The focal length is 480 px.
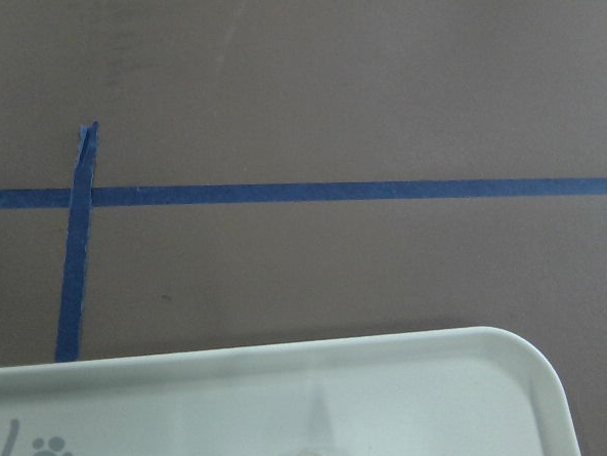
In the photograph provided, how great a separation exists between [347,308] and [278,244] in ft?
0.141

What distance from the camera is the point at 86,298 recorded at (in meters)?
0.203

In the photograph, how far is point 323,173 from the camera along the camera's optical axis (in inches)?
9.27

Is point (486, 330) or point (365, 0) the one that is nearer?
point (486, 330)

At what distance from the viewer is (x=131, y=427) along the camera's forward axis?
187 millimetres

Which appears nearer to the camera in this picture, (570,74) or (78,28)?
(78,28)

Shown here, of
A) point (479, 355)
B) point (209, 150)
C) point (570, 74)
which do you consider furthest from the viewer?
point (570, 74)

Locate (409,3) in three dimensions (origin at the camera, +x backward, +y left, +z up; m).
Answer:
(-0.280, -0.062, 0.131)

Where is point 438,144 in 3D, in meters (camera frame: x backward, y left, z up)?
(-0.249, -0.070, 0.043)

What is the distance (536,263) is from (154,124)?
199 millimetres

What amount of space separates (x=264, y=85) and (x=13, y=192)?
130 mm

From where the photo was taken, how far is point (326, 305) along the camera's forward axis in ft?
0.700

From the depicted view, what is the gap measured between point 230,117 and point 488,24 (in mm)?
164

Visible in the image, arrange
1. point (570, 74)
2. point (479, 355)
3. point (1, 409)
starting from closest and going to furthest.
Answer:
point (1, 409)
point (479, 355)
point (570, 74)

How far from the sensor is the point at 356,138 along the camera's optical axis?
0.244 meters

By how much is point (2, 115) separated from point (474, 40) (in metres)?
0.253

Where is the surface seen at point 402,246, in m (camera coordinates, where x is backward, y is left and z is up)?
(-0.227, -0.047, -0.009)

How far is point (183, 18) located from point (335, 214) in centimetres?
13.6

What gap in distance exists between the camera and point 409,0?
11.04 inches

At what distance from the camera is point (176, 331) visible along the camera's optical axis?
202 mm

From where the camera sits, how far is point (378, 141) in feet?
0.804

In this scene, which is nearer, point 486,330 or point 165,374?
point 165,374

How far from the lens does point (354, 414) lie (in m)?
0.198
